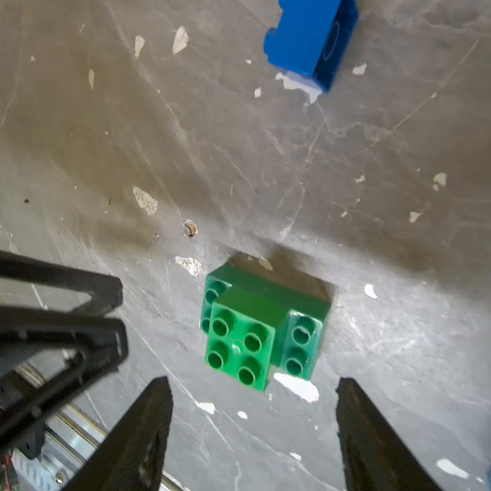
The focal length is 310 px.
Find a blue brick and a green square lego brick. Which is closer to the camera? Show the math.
Blue brick: at (305, 45), depth ≈ 11.2 cm
Green square lego brick: at (248, 316), depth ≈ 13.4 cm
Comparison: 11.2 < 13.4
Answer: blue brick
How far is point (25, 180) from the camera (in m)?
0.247
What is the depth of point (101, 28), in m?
0.191
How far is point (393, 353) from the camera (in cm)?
14.8
